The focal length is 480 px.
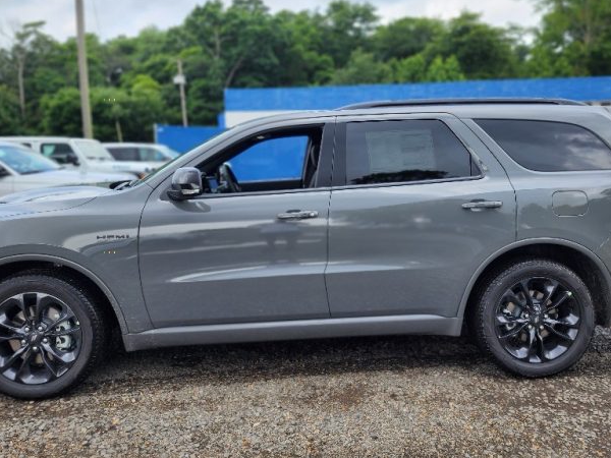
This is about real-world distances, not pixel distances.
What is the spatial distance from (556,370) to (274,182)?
2.65m

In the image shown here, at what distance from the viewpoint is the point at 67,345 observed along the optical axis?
126 inches

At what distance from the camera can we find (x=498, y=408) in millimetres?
2987

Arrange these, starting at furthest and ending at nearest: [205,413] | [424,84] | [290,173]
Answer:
[424,84] → [290,173] → [205,413]

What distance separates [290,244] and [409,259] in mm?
792

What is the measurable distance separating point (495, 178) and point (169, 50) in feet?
213

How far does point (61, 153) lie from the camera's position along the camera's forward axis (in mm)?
11319

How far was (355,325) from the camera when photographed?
326cm

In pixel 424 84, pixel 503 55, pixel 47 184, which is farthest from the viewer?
pixel 503 55

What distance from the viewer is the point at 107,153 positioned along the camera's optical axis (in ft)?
43.4

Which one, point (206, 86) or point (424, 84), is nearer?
point (424, 84)

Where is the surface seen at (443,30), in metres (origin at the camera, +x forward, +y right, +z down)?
(58.68, 17.12, -24.74)

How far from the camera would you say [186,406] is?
10.2 feet

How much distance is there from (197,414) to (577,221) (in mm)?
2736

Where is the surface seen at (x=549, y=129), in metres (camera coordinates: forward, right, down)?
(3.35, 1.71, -0.70)

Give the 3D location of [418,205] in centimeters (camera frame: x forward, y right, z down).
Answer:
(318, 74, -16)

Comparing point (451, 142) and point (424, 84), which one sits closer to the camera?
point (451, 142)

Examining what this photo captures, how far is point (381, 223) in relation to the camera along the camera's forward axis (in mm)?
3169

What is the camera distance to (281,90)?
19234 millimetres

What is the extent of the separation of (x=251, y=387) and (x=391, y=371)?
0.99 m

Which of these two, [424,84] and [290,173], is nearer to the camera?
[290,173]

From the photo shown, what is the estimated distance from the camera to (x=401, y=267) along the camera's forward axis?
10.5 ft

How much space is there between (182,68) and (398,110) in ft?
189
